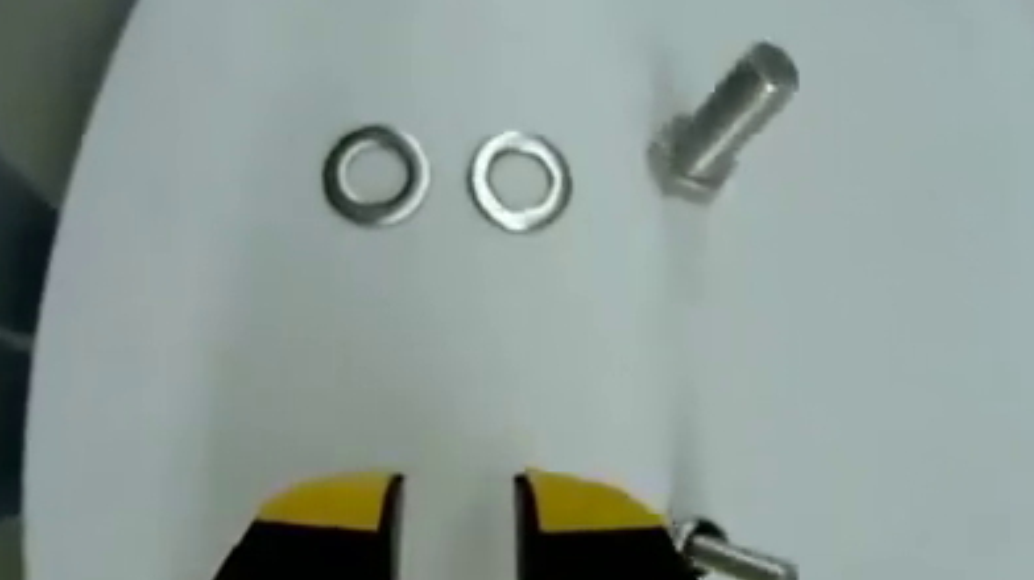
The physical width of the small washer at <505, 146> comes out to 35 millimetres.
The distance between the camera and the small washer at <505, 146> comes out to 191 millimetres.
